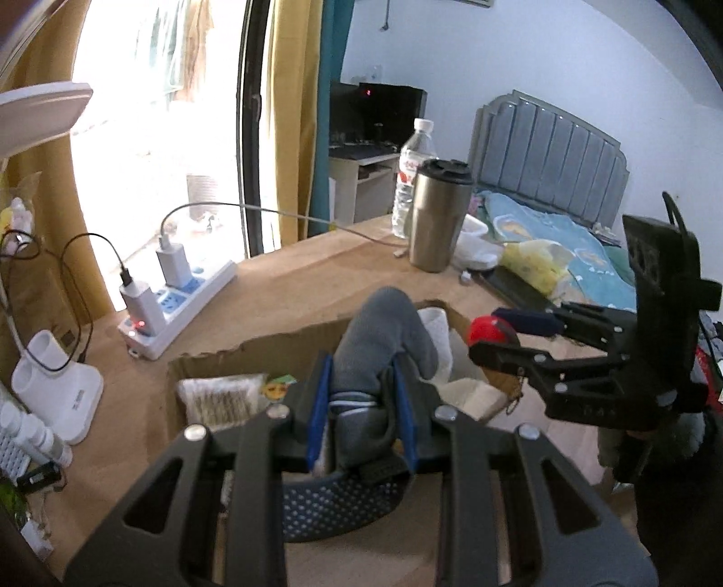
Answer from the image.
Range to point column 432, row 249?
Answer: roughly 40.3 cm
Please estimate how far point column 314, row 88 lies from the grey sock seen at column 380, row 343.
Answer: roughly 102.4 cm
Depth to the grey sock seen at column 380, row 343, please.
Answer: roughly 11.9 cm
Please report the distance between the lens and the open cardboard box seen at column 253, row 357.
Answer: roughly 20.8 cm
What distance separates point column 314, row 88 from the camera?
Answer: roughly 78.8 cm
